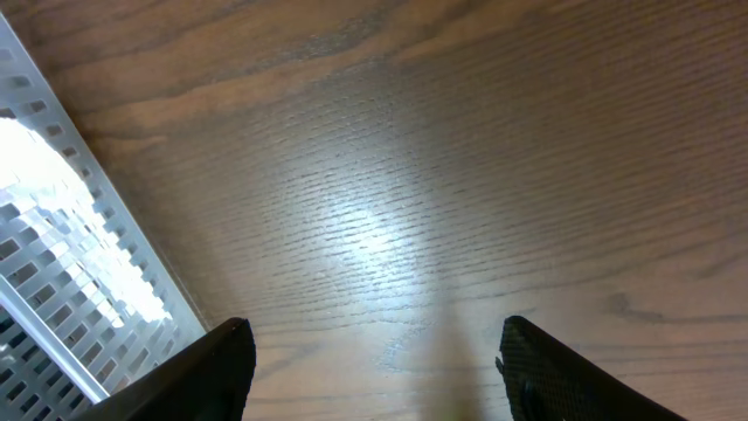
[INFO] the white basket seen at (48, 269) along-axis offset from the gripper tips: 9.7 centimeters
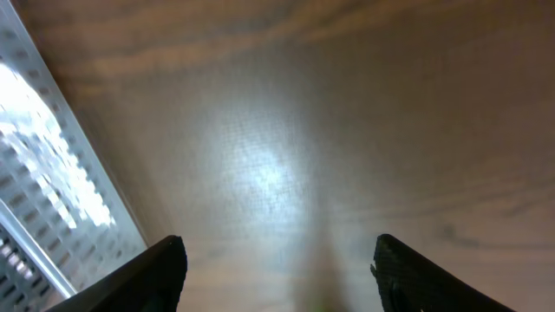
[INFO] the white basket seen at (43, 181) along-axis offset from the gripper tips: 10.8 centimeters
